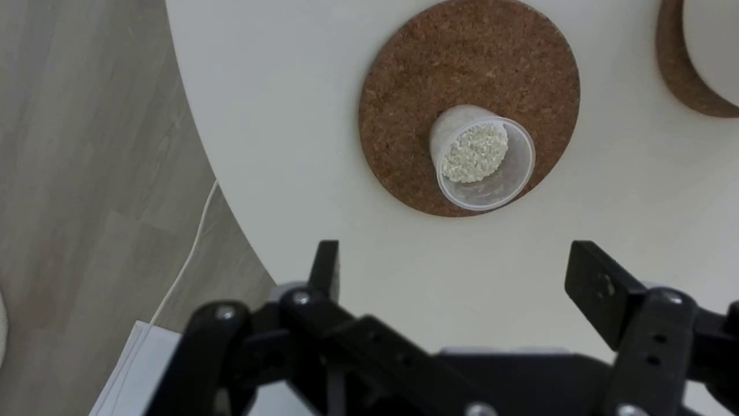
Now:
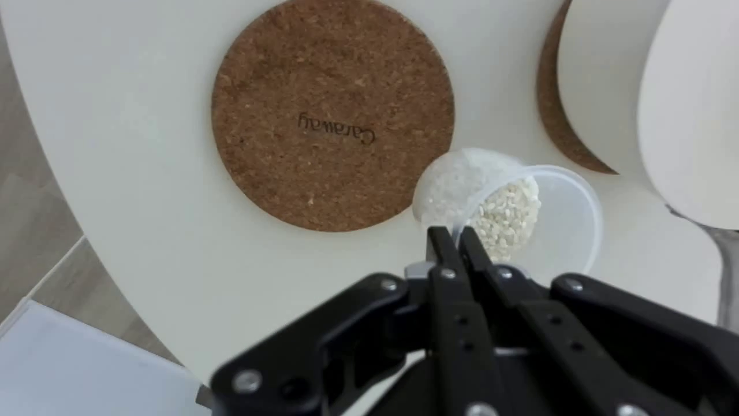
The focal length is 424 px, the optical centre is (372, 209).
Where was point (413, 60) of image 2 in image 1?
[538, 44]
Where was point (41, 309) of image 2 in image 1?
[153, 330]
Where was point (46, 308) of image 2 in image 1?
[157, 328]
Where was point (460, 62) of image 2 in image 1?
[581, 37]
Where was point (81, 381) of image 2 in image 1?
hidden
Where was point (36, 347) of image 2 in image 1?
[156, 363]
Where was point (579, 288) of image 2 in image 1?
on the gripper
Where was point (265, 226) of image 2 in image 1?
[408, 220]
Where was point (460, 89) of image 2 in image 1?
[582, 63]
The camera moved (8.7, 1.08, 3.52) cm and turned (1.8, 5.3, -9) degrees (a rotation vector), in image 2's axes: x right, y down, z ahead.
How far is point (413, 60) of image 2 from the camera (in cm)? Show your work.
Match in image 1: (538, 44)
Lens distortion: small
Without the rotation = (538, 44) rotated by (-1.8, -5.3, 9) degrees = (514, 88)
Shift in x = 514 - 413 = 101 px
Pixels from centre = 514 - 372 = 142 px
Depth = (focal length * move right - pixels from centre * move ahead) / shift = (424 * 8.7 - 142 * 3.52) / 101 = (3688.8 - 499.84) / 101 = 3188.96 / 101 = 31.6 cm
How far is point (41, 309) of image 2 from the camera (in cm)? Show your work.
Match in image 1: (153, 330)
Lens distortion: small
Without the rotation = (153, 330) rotated by (-1.8, -5.3, 9) degrees = (80, 310)
Shift in x = 80 - 41 = 39 px
Pixels from centre = 80 - 372 = -292 px
Depth = (focal length * move right - pixels from centre * move ahead) / shift = (424 * 8.7 - (-292) * 3.52) / 39 = (3688.8 - (-1027.84)) / 39 = 4716.64 / 39 = 120.9 cm
